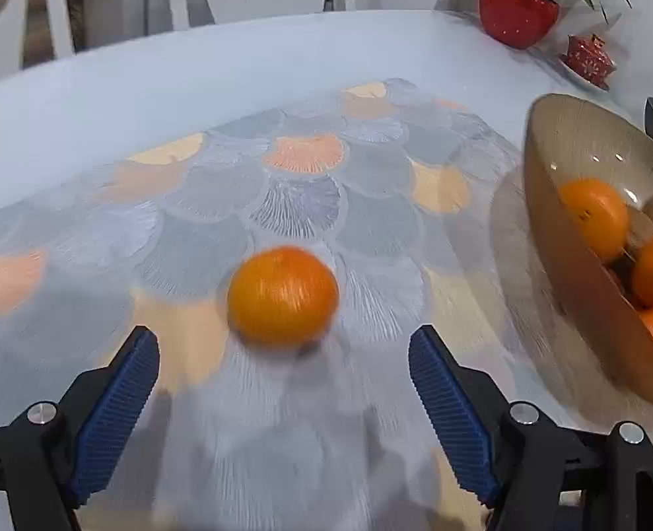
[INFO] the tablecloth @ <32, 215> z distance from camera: 18.3 centimeters
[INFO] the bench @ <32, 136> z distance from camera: 22.6 centimeters
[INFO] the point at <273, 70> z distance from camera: 33.8 centimeters
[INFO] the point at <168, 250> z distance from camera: 18.3 centimeters
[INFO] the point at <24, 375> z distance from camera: 12.6 centimeters
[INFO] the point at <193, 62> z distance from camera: 32.2 centimeters
